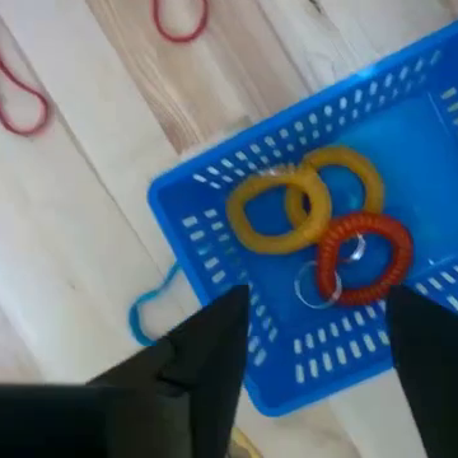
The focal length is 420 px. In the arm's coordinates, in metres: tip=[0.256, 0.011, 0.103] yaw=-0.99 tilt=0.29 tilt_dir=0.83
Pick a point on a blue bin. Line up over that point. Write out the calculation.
Blue bin: at (205, 239)
Going straight down, the gripper lands at: (315, 252)
Error right in the image ≈ -0.051 m
Error up in the image ≈ 0.008 m
Image right, in the arm's axes = (cos(yaw), sin(yaw)) = (cos(-0.99), sin(-0.99)) = (0.549, -0.836)
Image up, in the arm's axes = (-sin(yaw), cos(yaw)) = (0.836, 0.549)
Move = error right × image right + error up × image up = -0.051 × (0.549, -0.836) + 0.008 × (0.836, 0.549) = (-0.021, 0.047) m
New position = tip + move = (0.256, 0.011) + (-0.021, 0.047) = (0.235, 0.058) m
Length of the move = √((-0.021)² + 0.047²) = 0.051 m
Lined up to begin with (within 0.02 m)? 0.051 ≥ 0.02, so no
